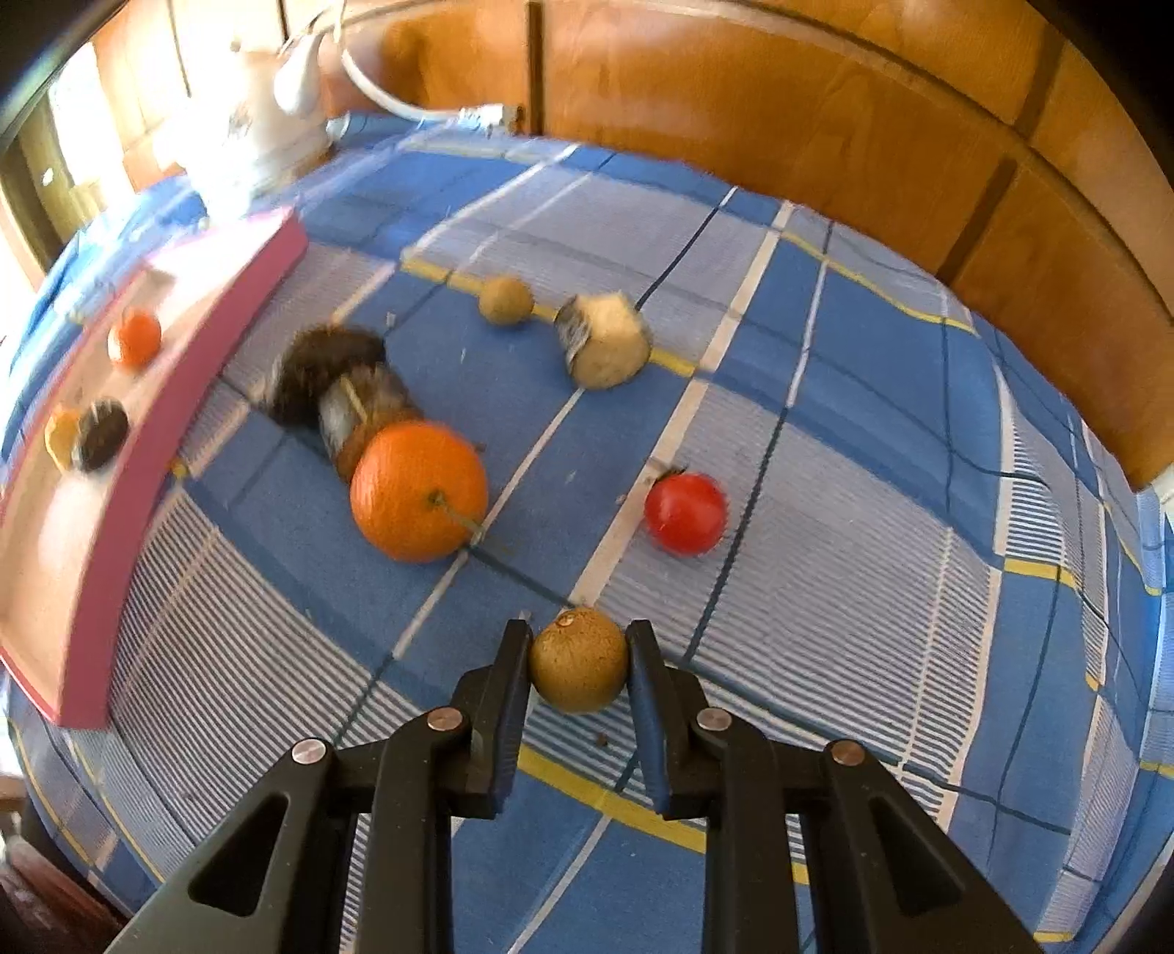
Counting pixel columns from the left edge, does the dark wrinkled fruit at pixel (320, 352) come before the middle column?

Yes

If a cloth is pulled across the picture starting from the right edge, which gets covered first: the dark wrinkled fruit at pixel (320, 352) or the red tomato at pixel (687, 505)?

The red tomato

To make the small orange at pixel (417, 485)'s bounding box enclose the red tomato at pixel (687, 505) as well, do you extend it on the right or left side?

Right

